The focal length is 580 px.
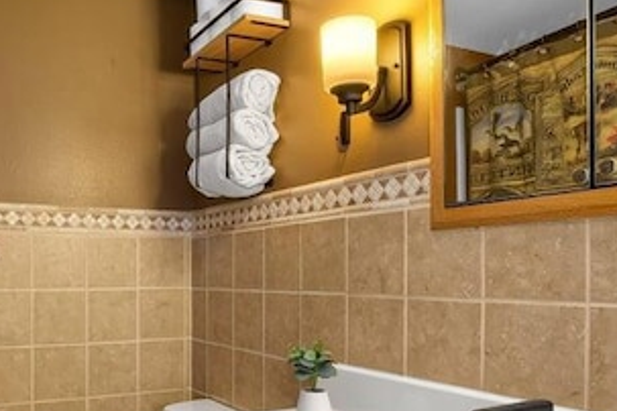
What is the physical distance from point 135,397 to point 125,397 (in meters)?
0.04

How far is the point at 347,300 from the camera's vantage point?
4.47 ft

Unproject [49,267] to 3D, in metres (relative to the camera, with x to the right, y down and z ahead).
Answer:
(-0.83, 0.19, 1.75)

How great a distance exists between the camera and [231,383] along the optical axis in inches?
68.7

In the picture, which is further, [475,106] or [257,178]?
[257,178]

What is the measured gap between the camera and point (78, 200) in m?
1.83

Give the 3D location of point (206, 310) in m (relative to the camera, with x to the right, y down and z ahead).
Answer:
(-0.34, 0.35, 1.91)

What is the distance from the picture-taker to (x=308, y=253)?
1493 millimetres

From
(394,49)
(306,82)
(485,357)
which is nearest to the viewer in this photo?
(485,357)

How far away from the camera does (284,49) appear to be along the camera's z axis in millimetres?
1717

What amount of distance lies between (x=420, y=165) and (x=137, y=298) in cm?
109

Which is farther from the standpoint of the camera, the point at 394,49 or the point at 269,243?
the point at 269,243

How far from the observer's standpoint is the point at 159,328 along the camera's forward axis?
6.32 ft

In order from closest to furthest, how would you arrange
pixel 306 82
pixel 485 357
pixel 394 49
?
pixel 485 357 → pixel 394 49 → pixel 306 82

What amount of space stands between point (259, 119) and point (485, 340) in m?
0.86

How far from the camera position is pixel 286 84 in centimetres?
169

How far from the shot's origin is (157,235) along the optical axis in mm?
1970

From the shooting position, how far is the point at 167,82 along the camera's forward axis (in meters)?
2.06

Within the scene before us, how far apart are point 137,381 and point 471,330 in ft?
3.93

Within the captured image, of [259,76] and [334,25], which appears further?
[259,76]

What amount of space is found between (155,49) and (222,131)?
58cm

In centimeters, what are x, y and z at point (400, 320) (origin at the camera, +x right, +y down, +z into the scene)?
(18, 24, 124)

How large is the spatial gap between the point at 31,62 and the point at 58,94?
0.13m
